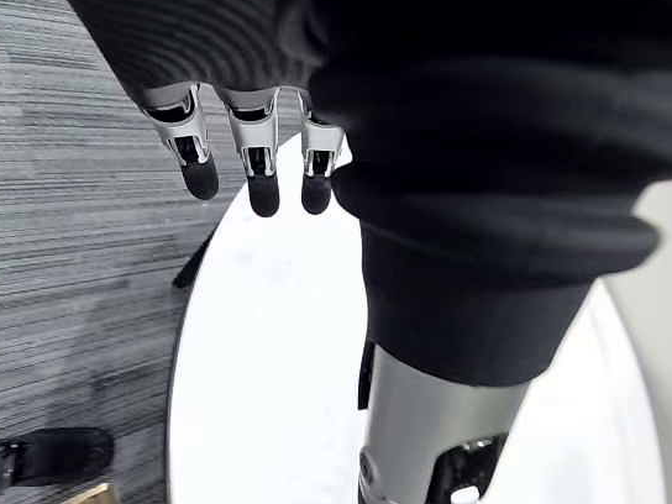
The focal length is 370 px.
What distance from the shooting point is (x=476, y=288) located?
58 mm

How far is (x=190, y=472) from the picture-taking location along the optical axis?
9.49 inches

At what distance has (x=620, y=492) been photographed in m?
0.52

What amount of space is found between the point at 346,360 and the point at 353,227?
0.14 meters

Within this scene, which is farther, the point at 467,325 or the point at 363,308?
the point at 363,308

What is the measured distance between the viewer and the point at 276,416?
0.28m

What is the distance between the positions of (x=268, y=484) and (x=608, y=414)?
0.55m

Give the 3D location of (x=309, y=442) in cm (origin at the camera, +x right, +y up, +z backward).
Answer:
(-2.1, -15.0, -29.0)

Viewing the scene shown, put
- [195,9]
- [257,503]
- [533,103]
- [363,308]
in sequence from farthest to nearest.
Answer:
[363,308], [257,503], [195,9], [533,103]

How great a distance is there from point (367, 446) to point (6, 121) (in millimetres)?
794

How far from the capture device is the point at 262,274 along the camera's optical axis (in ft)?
1.03

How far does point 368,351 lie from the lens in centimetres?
8.3

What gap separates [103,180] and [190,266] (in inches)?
8.39

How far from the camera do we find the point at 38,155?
2.023ft

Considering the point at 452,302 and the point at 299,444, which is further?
the point at 299,444

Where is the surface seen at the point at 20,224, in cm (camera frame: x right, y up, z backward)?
(-48.3, 4.2, -57.1)

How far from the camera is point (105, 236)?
24.71 inches

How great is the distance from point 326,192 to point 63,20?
2.725 ft

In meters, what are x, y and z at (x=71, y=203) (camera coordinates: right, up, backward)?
(-0.438, 0.080, -0.618)

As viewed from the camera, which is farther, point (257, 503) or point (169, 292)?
point (169, 292)

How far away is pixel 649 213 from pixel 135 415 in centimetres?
92.0

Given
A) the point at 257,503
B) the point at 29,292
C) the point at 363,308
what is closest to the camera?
the point at 257,503

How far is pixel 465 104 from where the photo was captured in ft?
0.16
